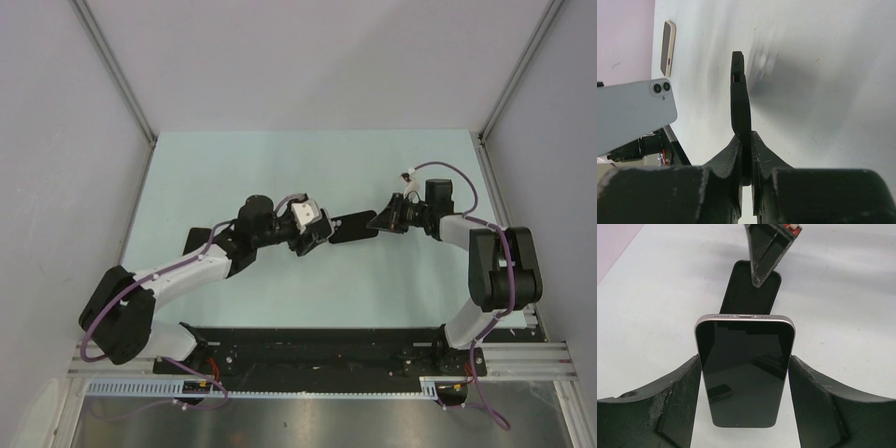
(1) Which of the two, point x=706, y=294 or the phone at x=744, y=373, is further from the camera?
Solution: point x=706, y=294
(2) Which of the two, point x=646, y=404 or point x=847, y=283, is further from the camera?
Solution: point x=847, y=283
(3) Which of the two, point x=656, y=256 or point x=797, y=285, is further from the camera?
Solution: point x=656, y=256
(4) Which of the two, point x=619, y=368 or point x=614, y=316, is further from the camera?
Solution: point x=614, y=316
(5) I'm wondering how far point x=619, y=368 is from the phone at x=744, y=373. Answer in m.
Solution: around 0.325 metres
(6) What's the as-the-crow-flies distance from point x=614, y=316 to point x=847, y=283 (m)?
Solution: around 0.505 metres
